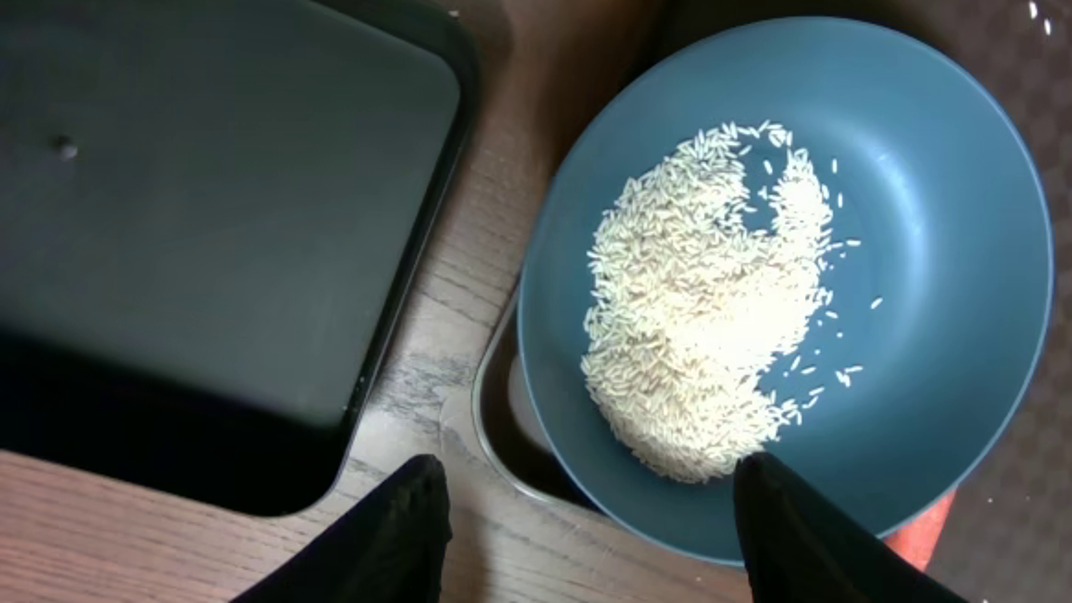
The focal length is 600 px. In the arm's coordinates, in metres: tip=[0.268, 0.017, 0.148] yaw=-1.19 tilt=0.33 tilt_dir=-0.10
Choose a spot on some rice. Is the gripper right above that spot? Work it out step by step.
Rice: at (708, 296)
Spot straight below the gripper: (538, 314)
Error right in the picture ≈ 0.073 m
Error up in the picture ≈ -0.001 m
Picture right, in the arm's axes = (cos(yaw), sin(yaw)) = (cos(-1.19), sin(-1.19)) = (0.372, -0.928)
Picture up, in the arm's axes = (-sin(yaw), cos(yaw)) = (0.928, 0.372)
Move = error right × picture right + error up × picture up = 0.073 × (0.372, -0.928) + (-0.001) × (0.928, 0.372) = (0.026, -0.068) m
Goal = tip + move = (0.268, 0.017) + (0.026, -0.068) = (0.294, -0.051) m
Length of the move = √(0.026² + (-0.068)²) = 0.073 m
Lined up (within 0.02 m)? 0.073 ≥ 0.02, so no
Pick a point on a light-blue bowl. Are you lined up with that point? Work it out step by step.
Light-blue bowl: at (879, 105)
Spot straight below the gripper: (538, 314)
Error right in the picture ≈ 0.133 m
Error up in the picture ≈ 0.076 m
Picture right, in the arm's axes = (cos(yaw), sin(yaw)) = (cos(-1.19), sin(-1.19)) = (0.372, -0.928)
Picture up, in the arm's axes = (-sin(yaw), cos(yaw)) = (0.928, 0.372)
Move = error right × picture right + error up × picture up = 0.133 × (0.372, -0.928) + 0.076 × (0.928, 0.372) = (0.120, -0.095) m
Goal = tip + move = (0.268, 0.017) + (0.120, -0.095) = (0.388, -0.078) m
Length of the move = √(0.120² + (-0.095)²) = 0.153 m
Lined up (within 0.02 m)? 0.153 ≥ 0.02, so no
